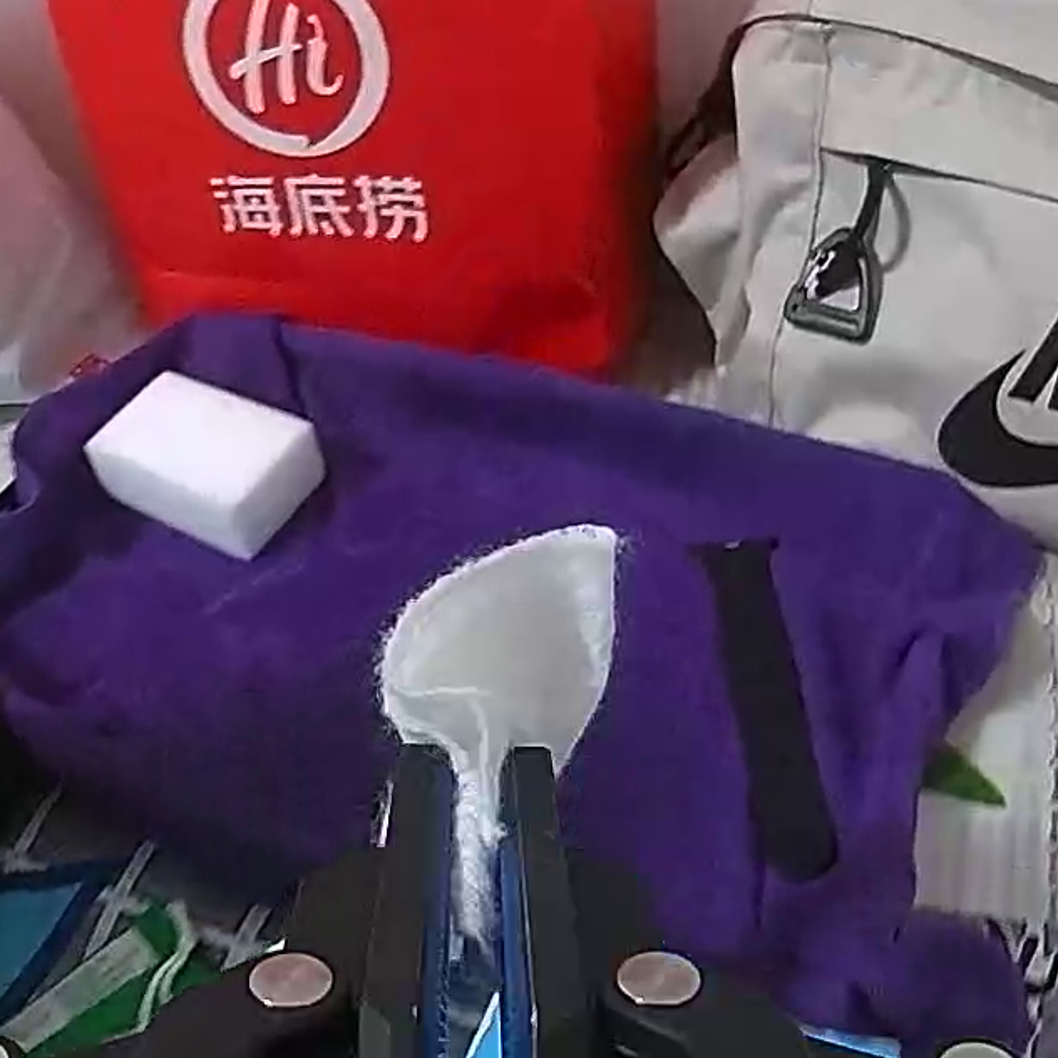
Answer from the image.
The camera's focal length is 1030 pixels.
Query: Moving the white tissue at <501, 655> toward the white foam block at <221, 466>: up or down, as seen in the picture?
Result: up
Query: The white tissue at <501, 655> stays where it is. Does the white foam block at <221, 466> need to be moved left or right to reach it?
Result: right
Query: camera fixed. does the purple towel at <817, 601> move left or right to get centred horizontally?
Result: left
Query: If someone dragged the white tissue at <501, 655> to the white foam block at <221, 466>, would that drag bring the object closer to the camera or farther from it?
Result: farther
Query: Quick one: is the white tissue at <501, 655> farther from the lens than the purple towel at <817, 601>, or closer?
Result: closer
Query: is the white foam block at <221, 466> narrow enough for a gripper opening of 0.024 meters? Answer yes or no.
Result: no
